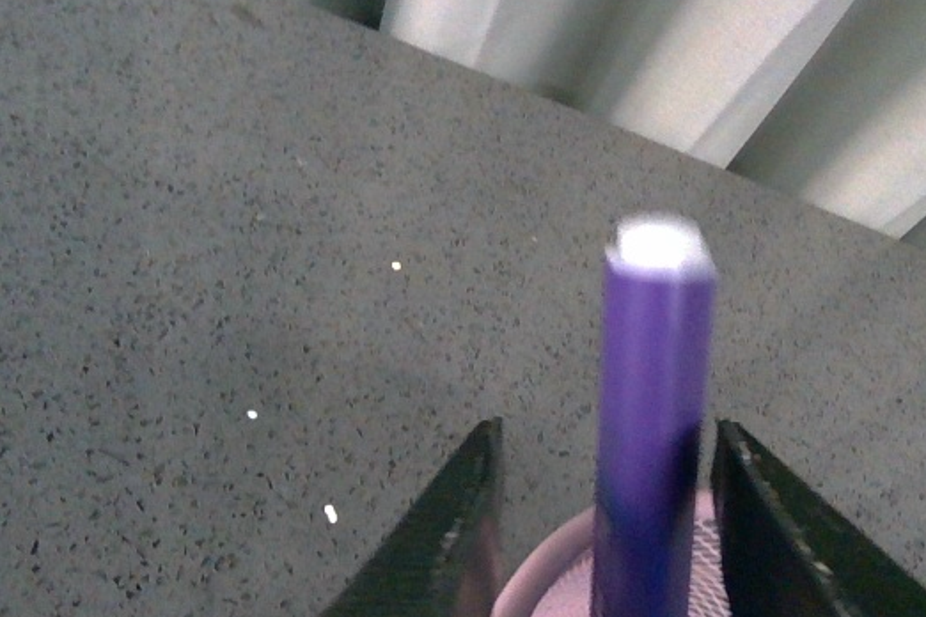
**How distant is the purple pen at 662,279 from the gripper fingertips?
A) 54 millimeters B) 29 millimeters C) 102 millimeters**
B) 29 millimeters

